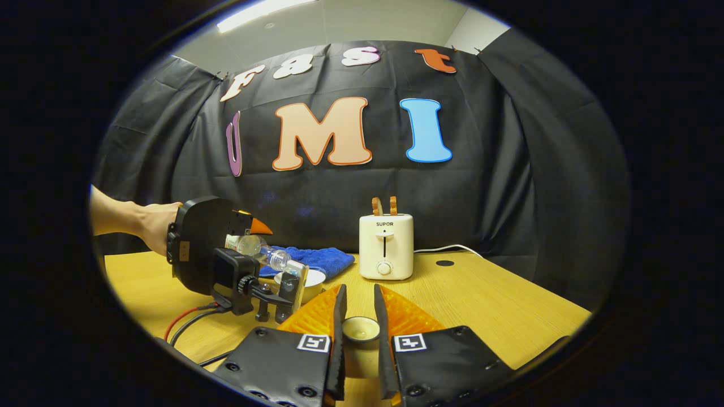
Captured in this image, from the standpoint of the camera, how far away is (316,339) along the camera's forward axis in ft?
0.197

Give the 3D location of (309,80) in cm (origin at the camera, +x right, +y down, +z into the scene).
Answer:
(-24.8, -67.1, 60.3)

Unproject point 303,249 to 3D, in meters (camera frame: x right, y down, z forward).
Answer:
(-0.242, 0.189, 0.691)

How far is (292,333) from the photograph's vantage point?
0.203 ft

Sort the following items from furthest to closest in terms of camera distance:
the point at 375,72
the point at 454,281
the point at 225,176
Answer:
the point at 225,176, the point at 375,72, the point at 454,281

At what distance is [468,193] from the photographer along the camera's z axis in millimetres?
556

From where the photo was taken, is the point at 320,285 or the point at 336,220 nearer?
the point at 320,285

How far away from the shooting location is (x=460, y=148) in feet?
1.802

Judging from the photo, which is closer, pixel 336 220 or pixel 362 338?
pixel 362 338

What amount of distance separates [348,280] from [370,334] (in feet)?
1.127

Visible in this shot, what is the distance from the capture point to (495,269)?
36.8 centimetres

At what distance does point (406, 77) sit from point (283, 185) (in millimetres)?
733

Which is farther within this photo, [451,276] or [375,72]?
[375,72]

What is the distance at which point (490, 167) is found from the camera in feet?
1.741

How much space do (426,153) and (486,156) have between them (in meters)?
0.240

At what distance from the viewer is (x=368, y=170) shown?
61.0cm

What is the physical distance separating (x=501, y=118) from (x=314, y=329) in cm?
89.8

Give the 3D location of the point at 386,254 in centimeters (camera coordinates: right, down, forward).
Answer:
(5.3, 11.7, 38.4)

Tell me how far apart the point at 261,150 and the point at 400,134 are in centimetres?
56.2

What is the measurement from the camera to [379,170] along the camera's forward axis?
1.989 feet

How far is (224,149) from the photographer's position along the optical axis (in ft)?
2.191

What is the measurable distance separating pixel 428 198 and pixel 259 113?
0.839 m

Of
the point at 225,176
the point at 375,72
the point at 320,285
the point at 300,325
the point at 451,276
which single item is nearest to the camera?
the point at 300,325
